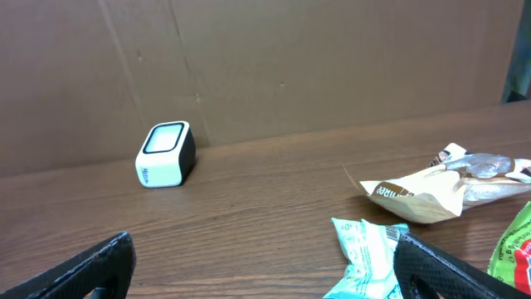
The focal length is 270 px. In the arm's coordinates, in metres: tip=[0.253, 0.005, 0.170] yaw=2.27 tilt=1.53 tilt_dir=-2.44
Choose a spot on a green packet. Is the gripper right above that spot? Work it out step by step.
Green packet: pixel (514, 250)
Going straight down, the gripper lands: below the picture
Offset right in the picture ≈ 0.173 m
Offset up in the picture ≈ 0.079 m
Picture right, in the arm's axes = (cos(yaw), sin(yaw)) = (cos(2.27), sin(2.27)) = (-0.644, 0.765)
Picture up, in the arm's axes = (-sin(yaw), cos(yaw)) = (-0.765, -0.644)
Move = offset right × picture right + offset up × picture up = 0.173 × (-0.644, 0.765) + 0.079 × (-0.765, -0.644) = (-0.172, 0.081) m
Goal = tip + move = (0.253, 0.005) + (-0.172, 0.081) = (0.081, 0.086) m
Distance to move = √((-0.172)² + 0.081²) = 0.190 m
Lined up (within 0.02 m)? 0.190 ≥ 0.02, so no
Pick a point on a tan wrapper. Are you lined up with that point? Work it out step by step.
Tan wrapper: pixel (431, 187)
Going straight down, the gripper lands: below the picture
Offset right in the picture ≈ 0.158 m
Offset up in the picture ≈ 0.163 m
Picture right, in the arm's axes = (cos(yaw), sin(yaw)) = (cos(2.27), sin(2.27)) = (-0.644, 0.765)
Picture up, in the arm's axes = (-sin(yaw), cos(yaw)) = (-0.765, -0.644)
Move = offset right × picture right + offset up × picture up = 0.158 × (-0.644, 0.765) + 0.163 × (-0.765, -0.644) = (-0.226, 0.016) m
Goal = tip + move = (0.253, 0.005) + (-0.226, 0.016) = (0.027, 0.021) m
Distance to move = √((-0.226)² + 0.016²) = 0.227 m
Lined up (within 0.02 m)? 0.227 ≥ 0.02, so no
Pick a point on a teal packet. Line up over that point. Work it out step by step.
Teal packet: pixel (365, 250)
Going straight down, the gripper lands: below the picture
Offset right in the picture ≈ 0.076 m
Offset up in the picture ≈ 0.123 m
Picture right, in the arm's axes = (cos(yaw), sin(yaw)) = (cos(2.27), sin(2.27)) = (-0.644, 0.765)
Picture up, in the arm's axes = (-sin(yaw), cos(yaw)) = (-0.765, -0.644)
Move = offset right × picture right + offset up × picture up = 0.076 × (-0.644, 0.765) + 0.123 × (-0.765, -0.644) = (-0.143, -0.021) m
Goal = tip + move = (0.253, 0.005) + (-0.143, -0.021) = (0.110, -0.016) m
Distance to move = √((-0.143)² + (-0.021)²) = 0.145 m
Lined up to begin with (within 0.02 m)? 0.145 ≥ 0.02, so no
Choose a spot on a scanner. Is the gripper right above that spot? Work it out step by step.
Scanner: pixel (167, 155)
Going straight down, the gripper lands: below the picture
Offset right in the picture ≈ -0.202 m
Offset up in the picture ≈ 0.364 m
Picture right, in the arm's axes = (cos(yaw), sin(yaw)) = (cos(2.27), sin(2.27)) = (-0.644, 0.765)
Picture up, in the arm's axes = (-sin(yaw), cos(yaw)) = (-0.765, -0.644)
Move = offset right × picture right + offset up × picture up = -0.202 × (-0.644, 0.765) + 0.364 × (-0.765, -0.644) = (-0.148, -0.389) m
Goal = tip + move = (0.253, 0.005) + (-0.148, -0.389) = (0.105, -0.384) m
Distance to move = √((-0.148)² + (-0.389)²) = 0.416 m
Lined up (within 0.02 m)? 0.416 ≥ 0.02, so no
